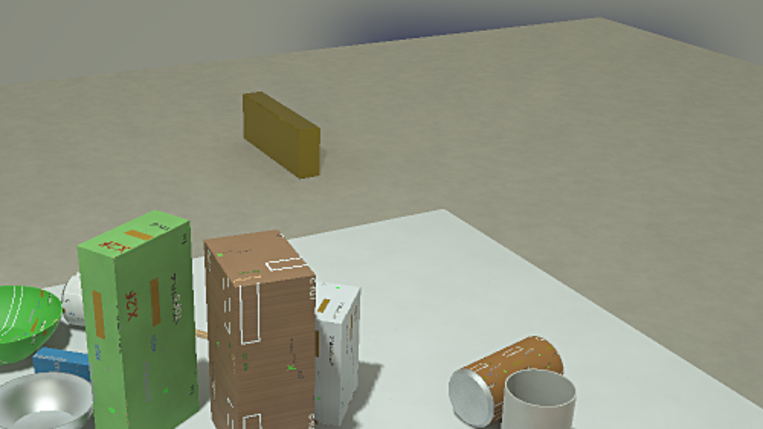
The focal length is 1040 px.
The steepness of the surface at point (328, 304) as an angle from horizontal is 0 degrees.
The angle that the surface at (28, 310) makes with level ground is 50 degrees.
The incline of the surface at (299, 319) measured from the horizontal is 90 degrees.
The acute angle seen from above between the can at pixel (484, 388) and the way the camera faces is 47 degrees.
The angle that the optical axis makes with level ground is 23 degrees.
